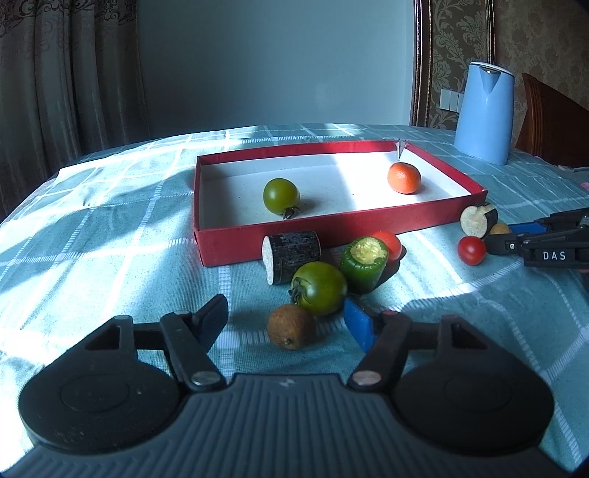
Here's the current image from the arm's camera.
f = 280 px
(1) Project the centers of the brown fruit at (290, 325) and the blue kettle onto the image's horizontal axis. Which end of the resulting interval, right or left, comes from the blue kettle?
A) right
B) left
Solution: A
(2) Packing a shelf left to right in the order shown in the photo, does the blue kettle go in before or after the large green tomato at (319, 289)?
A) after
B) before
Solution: A
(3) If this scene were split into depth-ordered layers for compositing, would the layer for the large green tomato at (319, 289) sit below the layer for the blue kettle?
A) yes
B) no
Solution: B
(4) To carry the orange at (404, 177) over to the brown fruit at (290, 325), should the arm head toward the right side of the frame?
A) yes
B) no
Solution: B
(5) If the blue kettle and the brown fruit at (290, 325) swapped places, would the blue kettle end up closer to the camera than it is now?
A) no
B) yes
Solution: B
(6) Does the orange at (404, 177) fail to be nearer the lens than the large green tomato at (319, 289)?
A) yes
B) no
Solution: A
